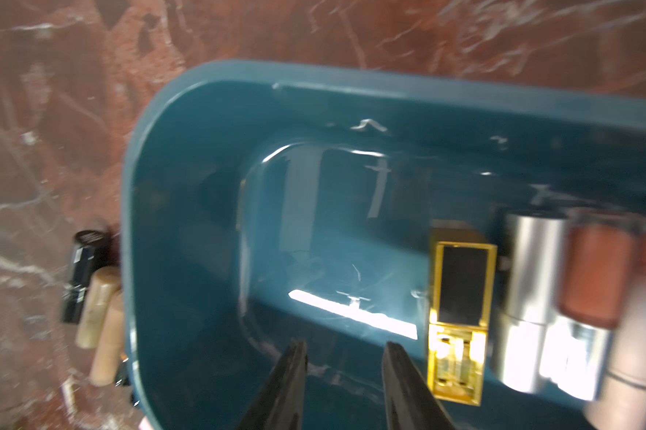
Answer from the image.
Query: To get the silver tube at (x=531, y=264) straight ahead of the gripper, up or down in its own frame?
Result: To aim directly at the silver tube at (x=531, y=264), the end effector must shift, in its own frame, up.
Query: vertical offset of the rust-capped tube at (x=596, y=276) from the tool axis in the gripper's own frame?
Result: Viewed through the wrist-mounted camera, the rust-capped tube at (x=596, y=276) is displaced vertically from the gripper's boresight by 0.9 in up.
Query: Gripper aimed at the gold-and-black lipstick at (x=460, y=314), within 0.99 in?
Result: No
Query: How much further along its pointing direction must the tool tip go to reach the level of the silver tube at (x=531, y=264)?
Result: The gripper's remaining advance to be level with the silver tube at (x=531, y=264) is 0.8 in.
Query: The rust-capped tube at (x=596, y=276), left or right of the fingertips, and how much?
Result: The side-to-side move that centers the gripper on the rust-capped tube at (x=596, y=276) is 4.0 in right.
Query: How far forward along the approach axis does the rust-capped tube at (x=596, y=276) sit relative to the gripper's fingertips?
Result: Only counting the approach direction, the rust-capped tube at (x=596, y=276) is forward of the fingertip plane by 0.6 in.
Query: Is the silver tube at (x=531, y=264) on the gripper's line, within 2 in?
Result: No
